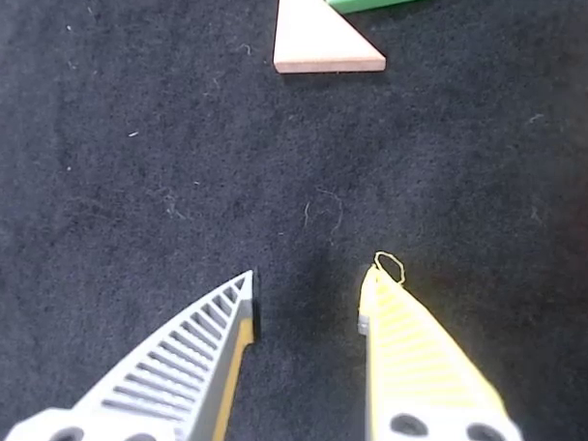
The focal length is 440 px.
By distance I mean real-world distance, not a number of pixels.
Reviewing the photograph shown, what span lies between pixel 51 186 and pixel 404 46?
12.8 centimetres

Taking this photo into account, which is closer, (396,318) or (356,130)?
(396,318)

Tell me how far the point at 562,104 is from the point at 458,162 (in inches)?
1.33

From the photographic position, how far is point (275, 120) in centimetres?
14.3

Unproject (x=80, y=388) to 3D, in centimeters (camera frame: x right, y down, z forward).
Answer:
(-7.0, 5.5, 14.3)

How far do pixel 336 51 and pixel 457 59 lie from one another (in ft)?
0.12

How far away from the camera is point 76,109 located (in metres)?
0.16

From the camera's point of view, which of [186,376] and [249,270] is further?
[249,270]

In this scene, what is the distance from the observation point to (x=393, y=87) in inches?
5.44

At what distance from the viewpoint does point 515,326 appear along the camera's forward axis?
12.4 centimetres

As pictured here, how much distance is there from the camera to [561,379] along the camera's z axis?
0.12m

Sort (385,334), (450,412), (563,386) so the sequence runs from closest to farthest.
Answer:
1. (450,412)
2. (385,334)
3. (563,386)

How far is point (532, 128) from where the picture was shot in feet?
0.43

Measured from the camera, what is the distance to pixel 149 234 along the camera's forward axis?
145mm

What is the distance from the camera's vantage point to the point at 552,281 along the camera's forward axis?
124mm

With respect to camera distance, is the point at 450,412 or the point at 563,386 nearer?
the point at 450,412

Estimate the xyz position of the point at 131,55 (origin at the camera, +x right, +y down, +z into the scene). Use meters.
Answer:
(-0.058, -0.058, 0.155)

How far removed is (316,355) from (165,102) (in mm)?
98

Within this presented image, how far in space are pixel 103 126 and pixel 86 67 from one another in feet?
0.08

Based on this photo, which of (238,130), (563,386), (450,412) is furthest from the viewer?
(238,130)

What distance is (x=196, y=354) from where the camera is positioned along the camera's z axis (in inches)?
3.84

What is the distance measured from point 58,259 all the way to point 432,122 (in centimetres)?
13.2

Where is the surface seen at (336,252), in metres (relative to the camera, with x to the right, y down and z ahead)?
(0.013, 0.010, 0.135)
